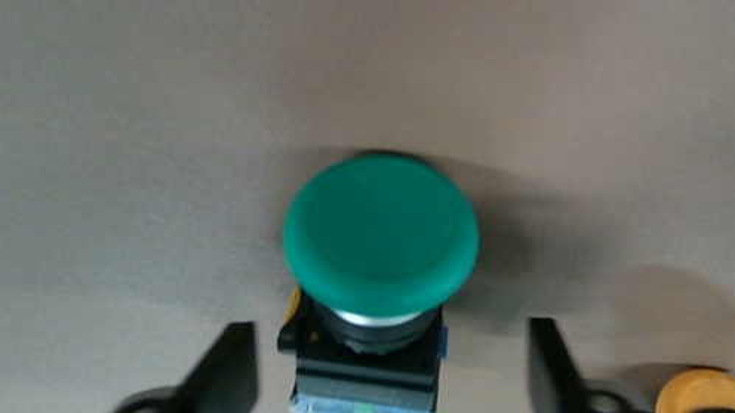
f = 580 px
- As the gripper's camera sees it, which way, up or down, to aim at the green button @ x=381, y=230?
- Up
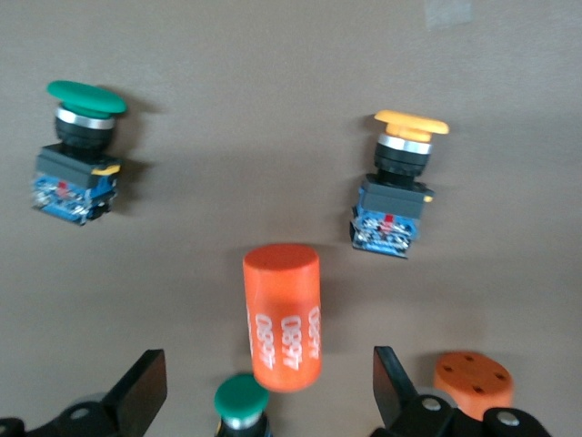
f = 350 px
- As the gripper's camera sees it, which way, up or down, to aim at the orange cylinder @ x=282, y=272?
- Up
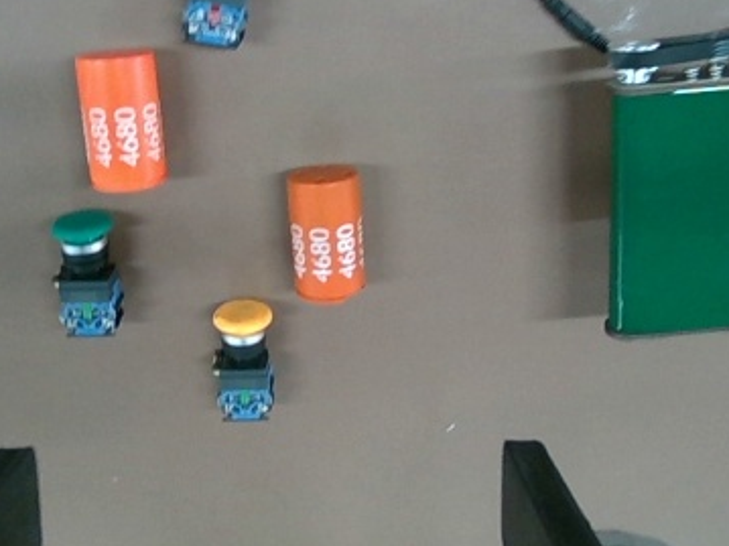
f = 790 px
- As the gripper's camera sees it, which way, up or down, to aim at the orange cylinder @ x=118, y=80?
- Up
